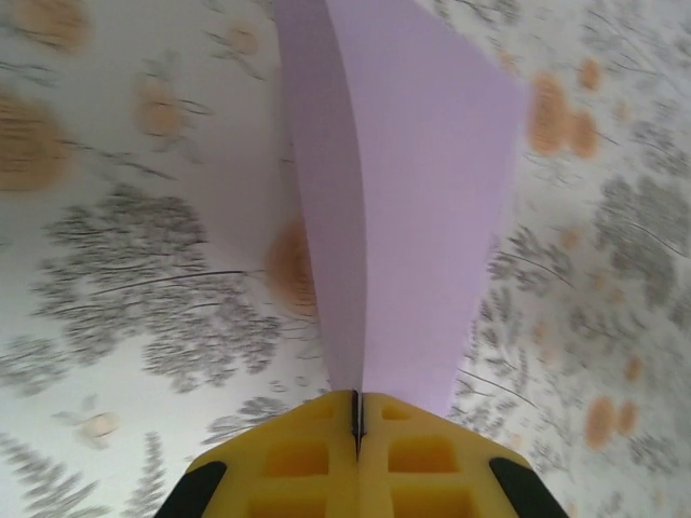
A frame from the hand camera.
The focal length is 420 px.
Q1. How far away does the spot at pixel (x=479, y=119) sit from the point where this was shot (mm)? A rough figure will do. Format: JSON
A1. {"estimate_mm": 223}

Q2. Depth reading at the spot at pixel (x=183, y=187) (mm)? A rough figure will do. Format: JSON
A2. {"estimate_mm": 145}

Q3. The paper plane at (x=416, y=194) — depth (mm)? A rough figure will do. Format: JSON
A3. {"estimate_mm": 202}

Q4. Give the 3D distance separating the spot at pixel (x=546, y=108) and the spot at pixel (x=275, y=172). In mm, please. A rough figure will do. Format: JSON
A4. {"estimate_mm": 178}

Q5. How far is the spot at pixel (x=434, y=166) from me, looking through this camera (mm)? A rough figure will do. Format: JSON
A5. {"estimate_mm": 207}

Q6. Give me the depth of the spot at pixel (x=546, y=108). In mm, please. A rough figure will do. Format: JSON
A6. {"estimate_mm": 247}

